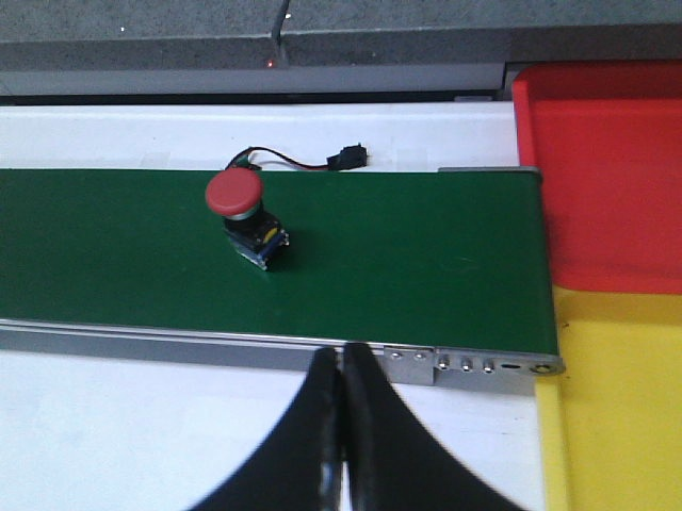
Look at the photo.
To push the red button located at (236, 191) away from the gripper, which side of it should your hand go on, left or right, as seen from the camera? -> Right
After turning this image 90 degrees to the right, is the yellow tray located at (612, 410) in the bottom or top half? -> Bottom
